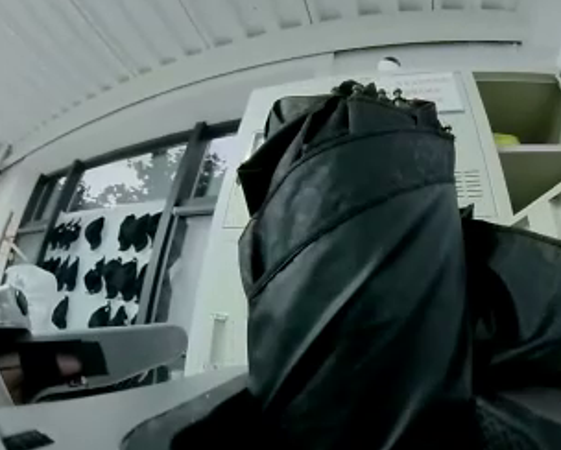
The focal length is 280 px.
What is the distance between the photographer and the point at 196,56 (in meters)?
1.89

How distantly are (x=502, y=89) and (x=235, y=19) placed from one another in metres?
1.68

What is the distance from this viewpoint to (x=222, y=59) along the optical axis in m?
1.78

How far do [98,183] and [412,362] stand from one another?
3.06m

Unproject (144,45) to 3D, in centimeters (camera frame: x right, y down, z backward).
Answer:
(-105.4, -129.3, -185.2)

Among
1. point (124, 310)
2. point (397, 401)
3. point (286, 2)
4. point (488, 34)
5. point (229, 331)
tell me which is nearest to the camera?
point (397, 401)

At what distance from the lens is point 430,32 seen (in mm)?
1230

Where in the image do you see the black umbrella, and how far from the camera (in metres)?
(360,296), 0.070 metres

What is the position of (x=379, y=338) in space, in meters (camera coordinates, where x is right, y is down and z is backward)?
(0.025, 0.031, -0.068)

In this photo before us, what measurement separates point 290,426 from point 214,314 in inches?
19.65

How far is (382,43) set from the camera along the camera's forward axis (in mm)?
1338

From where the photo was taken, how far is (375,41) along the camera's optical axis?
4.454ft

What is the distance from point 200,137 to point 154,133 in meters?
0.56

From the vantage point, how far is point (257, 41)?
1.68 m

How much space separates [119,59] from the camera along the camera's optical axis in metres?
2.00

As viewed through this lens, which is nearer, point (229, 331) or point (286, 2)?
point (229, 331)

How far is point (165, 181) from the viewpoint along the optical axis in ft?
6.78

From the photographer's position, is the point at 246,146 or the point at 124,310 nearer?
the point at 246,146
